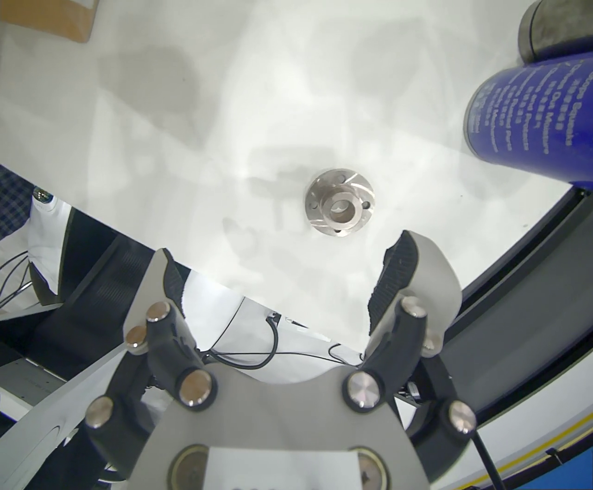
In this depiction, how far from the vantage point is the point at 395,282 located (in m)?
0.09

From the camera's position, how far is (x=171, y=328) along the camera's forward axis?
75 millimetres

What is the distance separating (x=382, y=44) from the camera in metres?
0.14

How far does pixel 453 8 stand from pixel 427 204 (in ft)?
0.44

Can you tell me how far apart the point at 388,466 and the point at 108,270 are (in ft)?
2.29

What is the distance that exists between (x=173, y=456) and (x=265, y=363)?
1.22m

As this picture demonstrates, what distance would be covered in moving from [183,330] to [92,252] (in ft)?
2.26

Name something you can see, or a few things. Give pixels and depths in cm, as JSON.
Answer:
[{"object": "metal flange", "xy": [340, 209], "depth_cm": 18.6}]

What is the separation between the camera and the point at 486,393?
0.56 metres

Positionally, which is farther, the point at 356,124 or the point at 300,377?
the point at 300,377

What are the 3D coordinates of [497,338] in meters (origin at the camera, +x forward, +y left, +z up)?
(0.475, -0.486, -0.238)

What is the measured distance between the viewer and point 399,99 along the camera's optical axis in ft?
0.49

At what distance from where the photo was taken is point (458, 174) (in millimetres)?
168

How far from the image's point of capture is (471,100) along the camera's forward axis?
0.15 meters

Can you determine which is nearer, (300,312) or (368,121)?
(368,121)

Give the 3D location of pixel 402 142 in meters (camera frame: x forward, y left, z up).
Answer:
(0.162, -0.085, 0.071)

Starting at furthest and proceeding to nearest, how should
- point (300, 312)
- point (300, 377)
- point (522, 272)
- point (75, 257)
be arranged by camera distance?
point (300, 377), point (75, 257), point (522, 272), point (300, 312)

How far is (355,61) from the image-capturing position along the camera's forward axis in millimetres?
144
